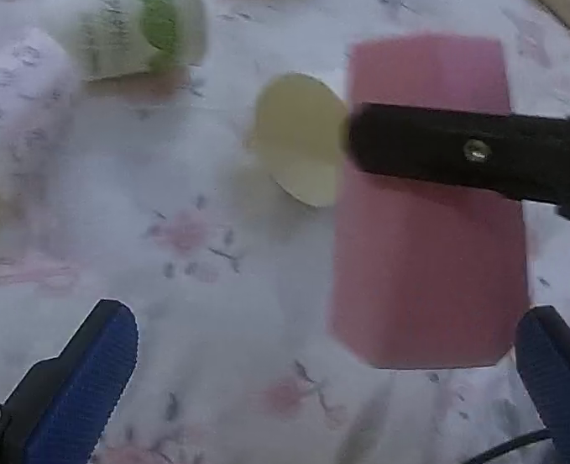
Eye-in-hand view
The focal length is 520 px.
Range to the surface at x=347, y=264 in inches? A rough figure will do. Tell me briefly.
6 inches or so.
Range to the surface at x=458, y=72 in inches? A rough figure will do. Tell me briefly.
5 inches or so.
Range to the surface at x=253, y=329 in inches? A rough figure will do. Tell me briefly.
10 inches or so.
Range to the surface at x=93, y=404 in inches? A rough figure will do. Tell me briefly.
4 inches or so.
Range to the surface at x=368, y=20 in inches? A rough figure will do. Tell me briefly.
15 inches or so.
Range to the surface at x=445, y=211 in inches? A rough figure will do. Tell me briefly.
5 inches or so.
How far off is the surface at x=350, y=461 from whoever took this picture in inches? A rough figure will do. Tell me briefly.
Somewhere near 9 inches.
